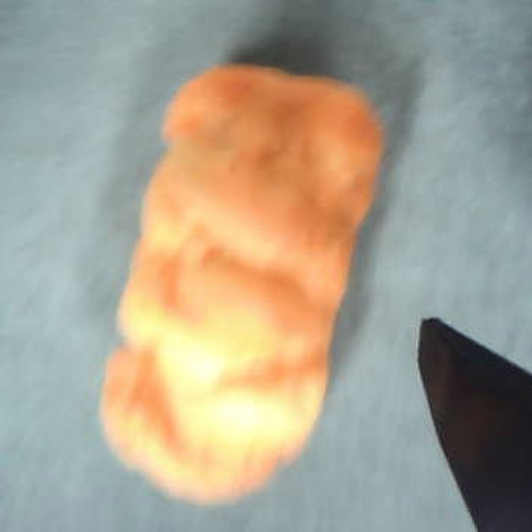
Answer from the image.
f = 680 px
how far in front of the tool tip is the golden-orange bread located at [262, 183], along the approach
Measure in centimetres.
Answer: Approx. 4.5 cm
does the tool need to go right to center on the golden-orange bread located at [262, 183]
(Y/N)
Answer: Y
